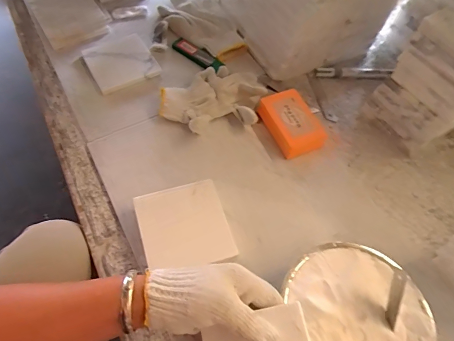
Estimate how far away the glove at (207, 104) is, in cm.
55.6
